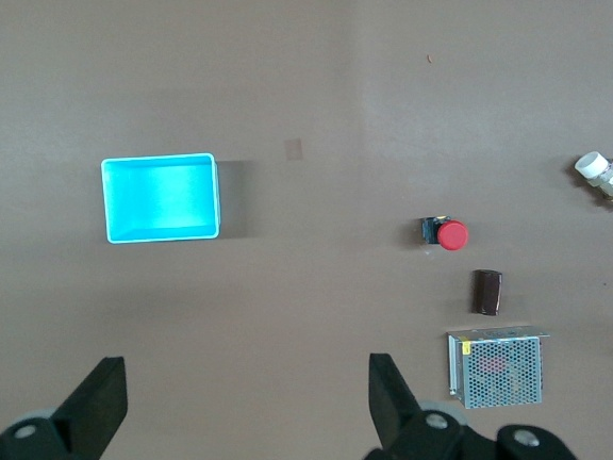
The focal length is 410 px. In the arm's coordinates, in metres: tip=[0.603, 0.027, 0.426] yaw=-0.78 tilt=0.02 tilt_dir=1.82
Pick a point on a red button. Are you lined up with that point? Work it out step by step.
Red button: pixel (453, 233)
Spot straight below the gripper: (273, 228)
Error right in the image ≈ 0.229 m
Error up in the image ≈ -0.001 m
Image right, in the arm's axes = (cos(yaw), sin(yaw)) = (cos(-0.78), sin(-0.78)) = (0.711, -0.703)
Image up, in the arm's axes = (-sin(yaw), cos(yaw)) = (0.703, 0.711)
Move = error right · image right + error up · image up = 0.229 · (0.711, -0.703) + (-0.001) · (0.703, 0.711) = (0.162, -0.162) m
New position = tip + move = (0.603, 0.027) + (0.162, -0.162) = (0.765, -0.135) m
Distance to move = √(0.162² + (-0.162)²) = 0.229 m
Lined up (within 0.02 m)? 0.229 ≥ 0.02, so no
